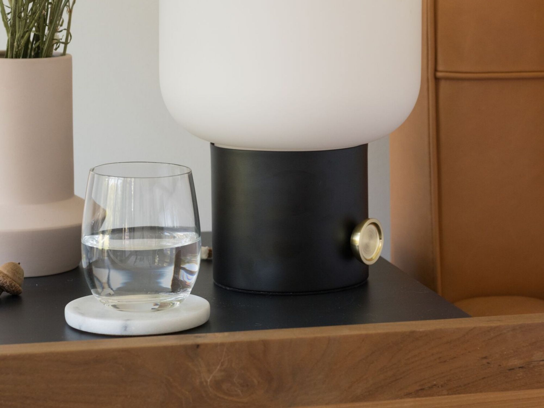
Operator: What's the z-distance of the black cylindrical lamp base at [287, 219] from the camera?
Robot: The camera is 80.2 centimeters from the black cylindrical lamp base at [287, 219].
Operator: Tell me the distance from the camera to the white marble coaster at [136, 321].
Robot: The camera is 71.7 centimeters from the white marble coaster at [136, 321].
Operator: checking depth order, the clear drinking glass at [141, 235] or the point at [34, 42] nearer the camera?
Robot: The clear drinking glass at [141, 235] is the nearer one.
Operator: quick check: the gold metal button at [367, 241] or the point at [445, 19] closer to cam?
Robot: Pretty sure it's the gold metal button at [367, 241].
Operator: Between the white marble coaster at [136, 321] and the clear drinking glass at [141, 235], what's the distance?
Robot: About 6.0 centimeters.
Operator: Measure the glass rim at [179, 166] to the black cylindrical lamp base at [287, 219], straight line.
Robot: 10.6 centimeters or so.
